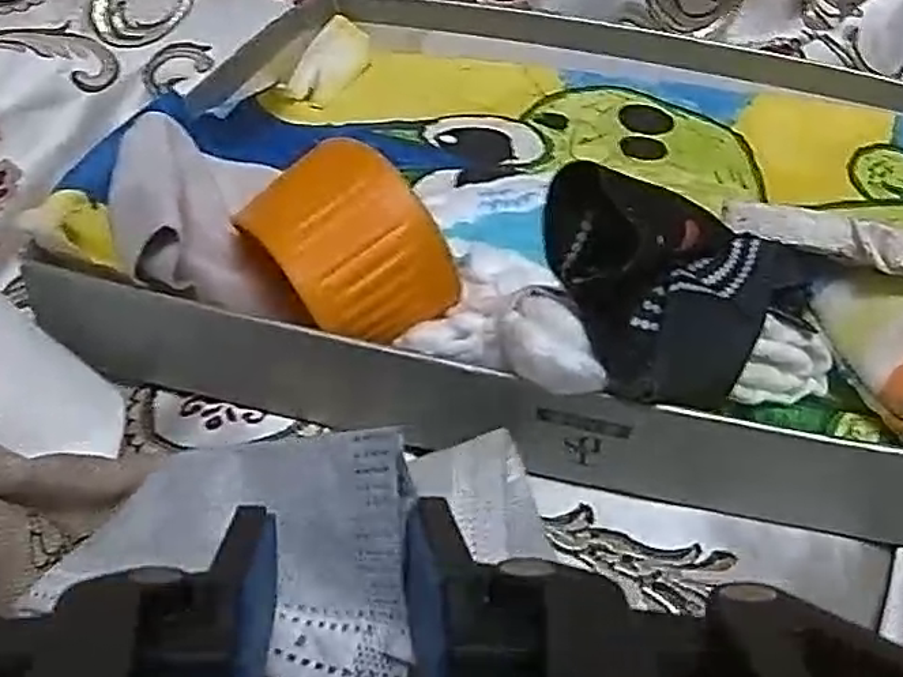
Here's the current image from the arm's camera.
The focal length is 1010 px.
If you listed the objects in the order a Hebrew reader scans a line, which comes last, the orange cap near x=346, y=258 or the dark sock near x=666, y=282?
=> The orange cap.
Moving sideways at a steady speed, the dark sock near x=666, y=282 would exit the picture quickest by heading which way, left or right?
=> Right.
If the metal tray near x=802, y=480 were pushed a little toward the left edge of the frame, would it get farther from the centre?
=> No.
